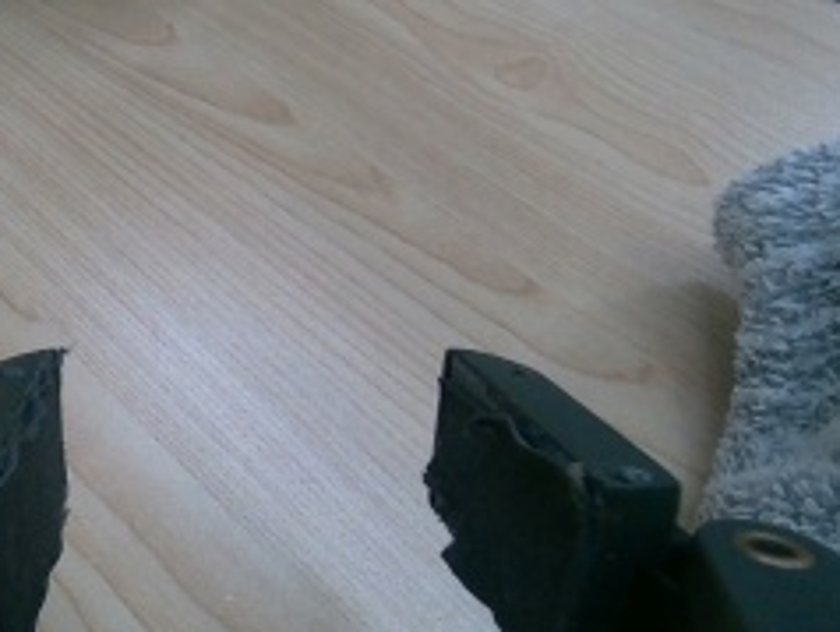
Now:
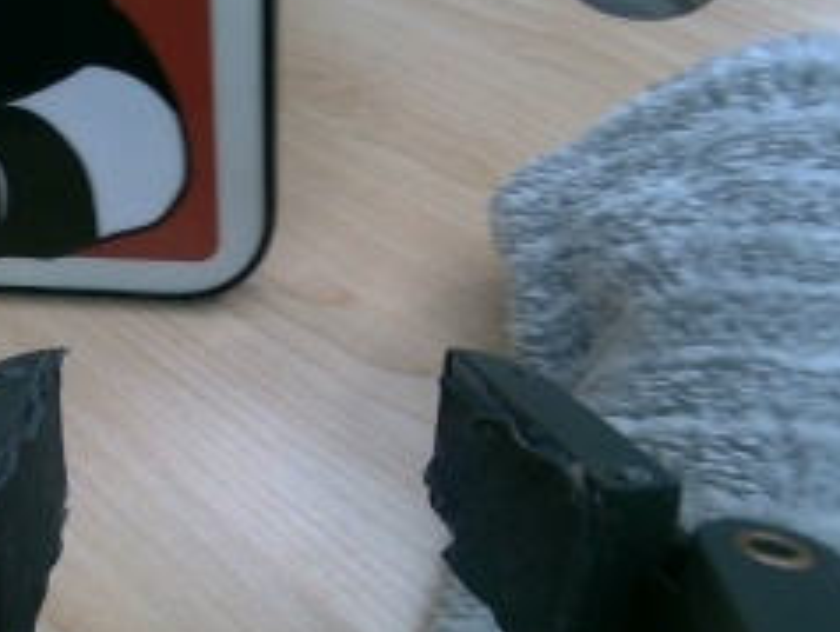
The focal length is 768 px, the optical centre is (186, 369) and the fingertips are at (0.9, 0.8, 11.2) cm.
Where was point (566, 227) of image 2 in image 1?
out of view
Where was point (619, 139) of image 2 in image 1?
out of view
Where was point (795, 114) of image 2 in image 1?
out of view
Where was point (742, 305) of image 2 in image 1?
out of view
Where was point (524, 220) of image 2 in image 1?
[779, 222]
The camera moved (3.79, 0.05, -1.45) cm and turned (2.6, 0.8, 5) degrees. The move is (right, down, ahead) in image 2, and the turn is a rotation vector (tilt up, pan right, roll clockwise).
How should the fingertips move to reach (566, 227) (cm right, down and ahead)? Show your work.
Match in image 1: out of view, so can't triangulate
Estimated depth ~ 15.6 cm
Right of the camera = (x - centre x) * depth / focal length = (566 - 186) * 15.6 / 768 = 7.7 cm
Down from the camera = (y - centre y) * depth / focal length = (227 - 369) * 15.6 / 768 = -2.9 cm
Offset = (right, down, depth) - fingertips = (7.7, -2.9, 15.6) - (0.9, 0.8, 11.2) = (6.8, -3.7, 4.4) cm
Would closing now pinch that exact spot? no
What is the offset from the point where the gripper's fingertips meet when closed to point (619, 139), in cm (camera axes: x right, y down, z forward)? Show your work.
Match in image 1: out of view, so can't triangulate
Estimated depth ~ 15.3 cm
Right of the camera = (x - centre x) * depth / focal length = (619 - 186) * 15.3 / 768 = 8.6 cm
Down from the camera = (y - centre y) * depth / focal length = (139 - 369) * 15.3 / 768 = -4.6 cm
Offset = (right, down, depth) - fingertips = (8.6, -4.6, 15.3) - (0.9, 0.8, 11.2) = (7.7, -5.4, 4.1) cm
Would closing now pinch that exact spot? no
